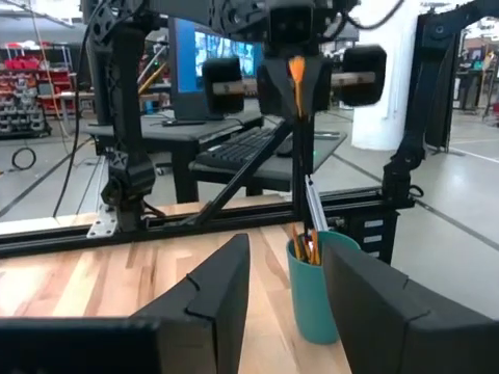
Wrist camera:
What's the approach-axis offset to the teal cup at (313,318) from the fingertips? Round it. Around 23 cm.
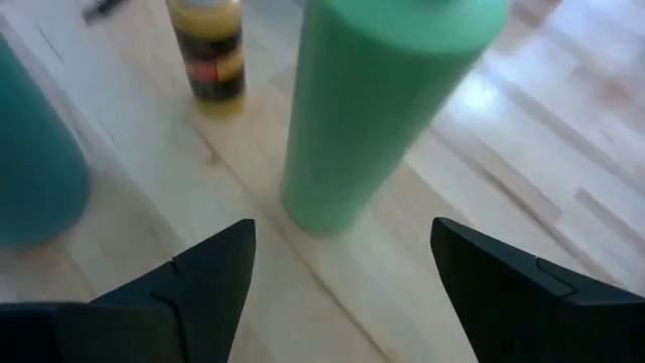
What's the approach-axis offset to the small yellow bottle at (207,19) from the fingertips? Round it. Around 7 cm.
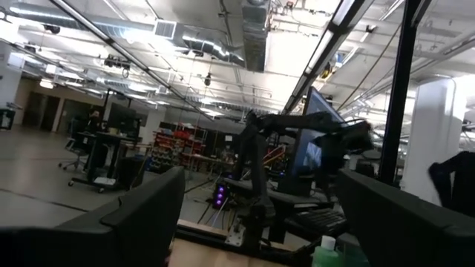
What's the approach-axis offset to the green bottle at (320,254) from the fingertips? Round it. Around 26 cm.
